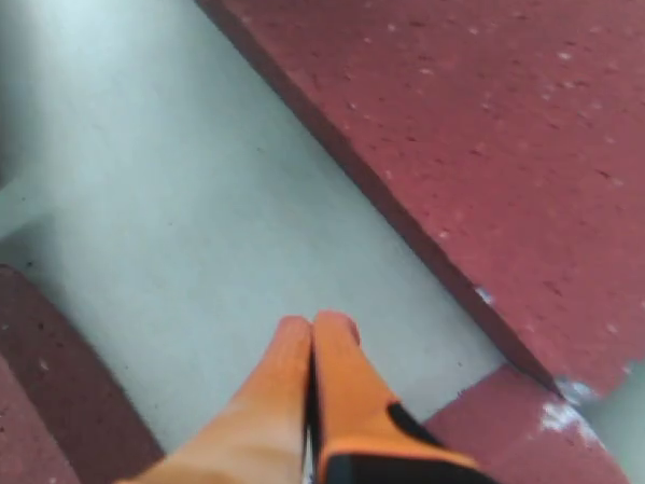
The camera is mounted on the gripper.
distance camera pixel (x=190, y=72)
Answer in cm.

19.2 centimeters.

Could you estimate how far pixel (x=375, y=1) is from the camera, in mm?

146 millimeters.

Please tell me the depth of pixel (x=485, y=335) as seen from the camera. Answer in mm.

190 millimeters.

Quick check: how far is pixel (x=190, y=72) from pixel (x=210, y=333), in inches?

3.7 inches.

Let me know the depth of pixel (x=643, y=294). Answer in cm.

14.4 centimeters.

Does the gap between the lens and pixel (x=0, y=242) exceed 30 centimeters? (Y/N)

N.

